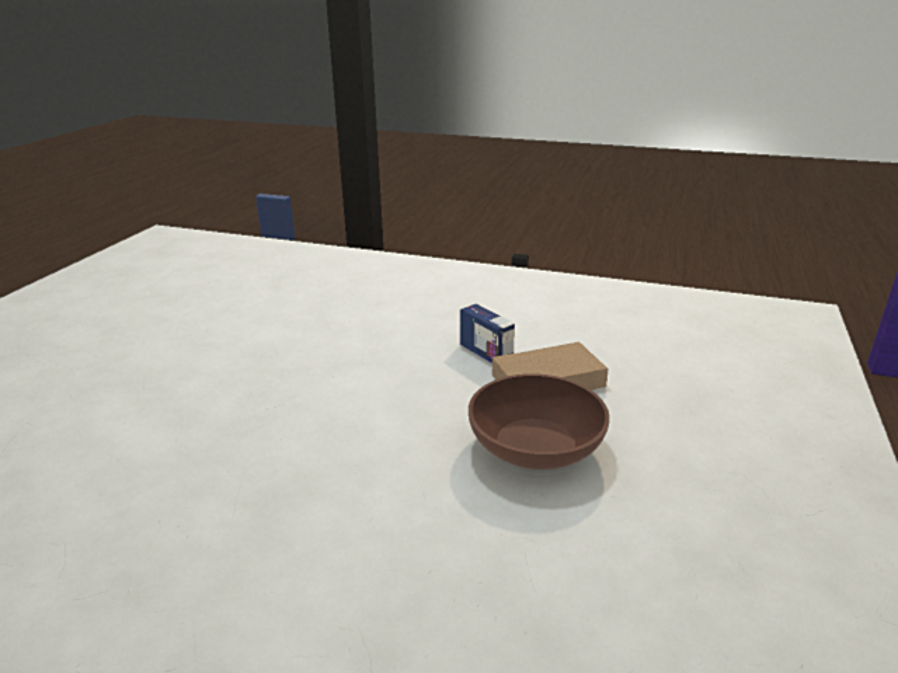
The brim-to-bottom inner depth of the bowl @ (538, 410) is 3.7 cm.
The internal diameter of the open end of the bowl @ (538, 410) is 12.6 cm.
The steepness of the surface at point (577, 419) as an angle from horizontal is 43 degrees.
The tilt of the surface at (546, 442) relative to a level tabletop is 0 degrees.
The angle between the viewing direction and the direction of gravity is 62 degrees.
